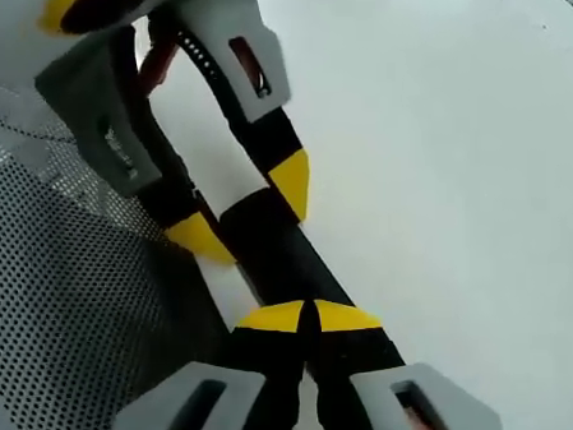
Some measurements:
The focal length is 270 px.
From the lens, the remote located at column 273, row 250 is about 15.3 cm away.
From the viewpoint of this photo, the spot at column 386, row 185 is 16.6 cm away.
Measured from the camera, the closer of the spot at column 272, row 103 and the spot at column 203, row 283 is the spot at column 272, row 103.
Looking through the camera, the spot at column 105, row 98 is about 7.7 cm away.
The nearer to the camera, of the spot at column 480, row 365 and the spot at column 472, row 181, is the spot at column 480, row 365.
The camera is separated from the spot at column 190, row 42 by 8.1 cm.
